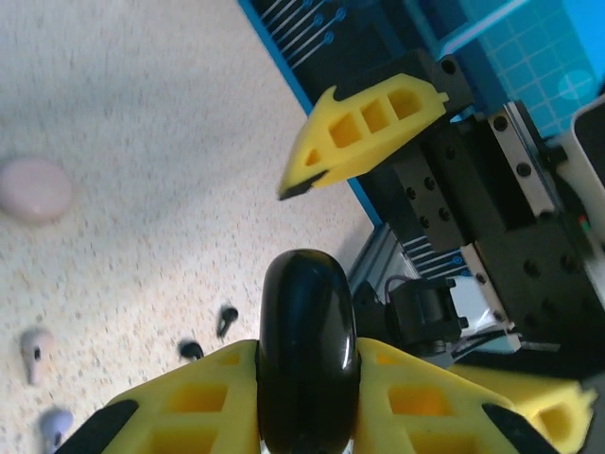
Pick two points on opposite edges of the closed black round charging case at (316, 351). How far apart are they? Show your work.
Actual span ≈ 1.9 cm
Edges: (258, 351), (356, 351)
Span in pixels = 356 - 258 = 98 px
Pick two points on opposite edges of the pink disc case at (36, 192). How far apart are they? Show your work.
Actual span ≈ 4.8 cm
Edges: (36, 157), (36, 222)
Span in pixels = 222 - 157 = 65 px
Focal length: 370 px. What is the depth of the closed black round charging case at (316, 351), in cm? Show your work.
Depth = focal length × actual span / span in pixels = 370 × 1.9 / 98 = 7.2 cm
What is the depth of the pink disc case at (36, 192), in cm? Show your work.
Depth = focal length × actual span / span in pixels = 370 × 4.8 / 65 = 27.3 cm
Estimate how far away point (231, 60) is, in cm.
56.0
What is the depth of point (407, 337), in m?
0.430
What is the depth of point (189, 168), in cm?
40.6
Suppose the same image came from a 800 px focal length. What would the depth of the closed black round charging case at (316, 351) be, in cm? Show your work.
Depth = focal length × actual span / span in pixels = 800 × 1.9 / 98 = 15.5 cm
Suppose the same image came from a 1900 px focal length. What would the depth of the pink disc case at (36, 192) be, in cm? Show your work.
Depth = focal length × actual span / span in pixels = 1900 × 4.8 / 65 = 140.3 cm
